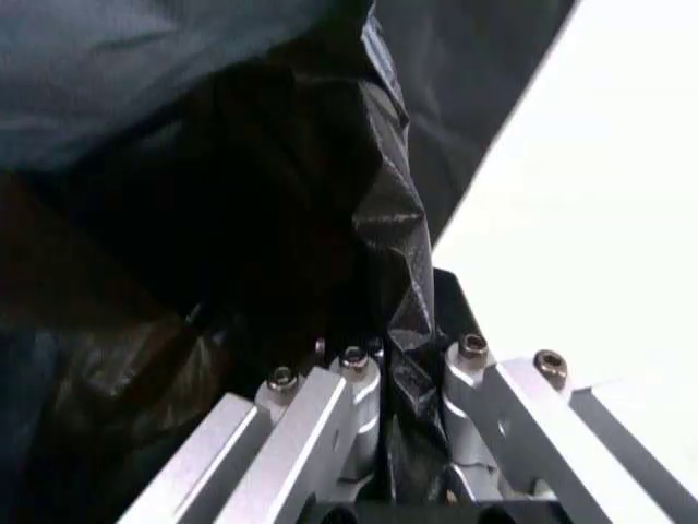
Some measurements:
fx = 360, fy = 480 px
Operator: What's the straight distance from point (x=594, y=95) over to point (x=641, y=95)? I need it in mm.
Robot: 30 mm
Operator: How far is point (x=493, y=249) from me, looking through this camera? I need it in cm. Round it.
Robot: 33 cm
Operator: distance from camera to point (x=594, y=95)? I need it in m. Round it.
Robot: 0.26 m
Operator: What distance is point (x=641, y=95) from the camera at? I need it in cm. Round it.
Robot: 25 cm
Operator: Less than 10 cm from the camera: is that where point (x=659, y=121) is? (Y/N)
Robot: N
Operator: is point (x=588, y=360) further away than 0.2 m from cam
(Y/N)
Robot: Y
